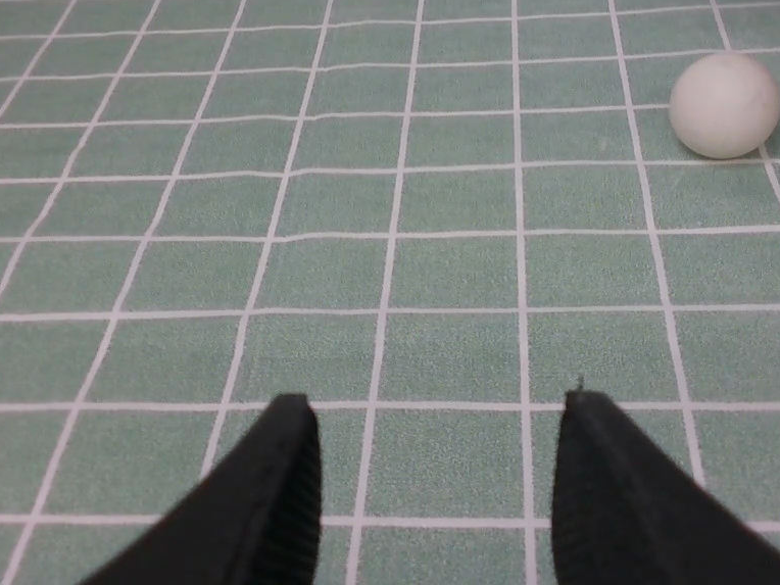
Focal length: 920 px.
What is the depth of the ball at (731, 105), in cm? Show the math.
Real size ~ 4.0 cm
Endpoints: (669, 105), (779, 105)
Size in the image = 779 - 669 = 110 px
Depth = focal length * real size / size in the image = 920 * 4.0 / 110 = 33.5 cm
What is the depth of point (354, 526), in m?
0.262
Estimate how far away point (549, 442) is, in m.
0.277
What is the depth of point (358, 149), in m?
0.392
